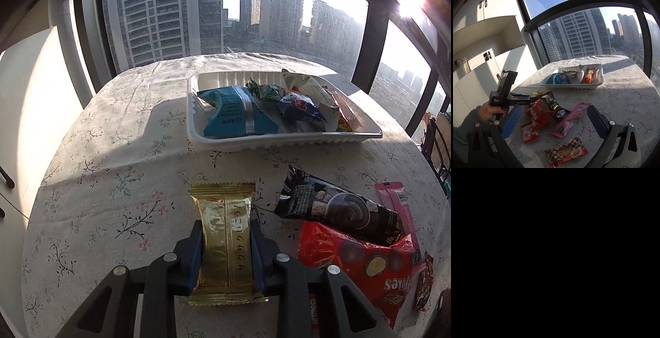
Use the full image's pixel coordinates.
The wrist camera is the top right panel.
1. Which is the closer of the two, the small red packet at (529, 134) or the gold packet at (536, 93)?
The small red packet.
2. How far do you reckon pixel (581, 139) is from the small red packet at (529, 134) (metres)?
~0.124m.
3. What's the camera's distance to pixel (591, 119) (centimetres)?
~8.9cm.
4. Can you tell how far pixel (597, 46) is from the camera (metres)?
~0.585m.
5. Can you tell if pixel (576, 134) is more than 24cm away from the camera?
No.
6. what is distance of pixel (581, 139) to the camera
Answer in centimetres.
~13.1cm.
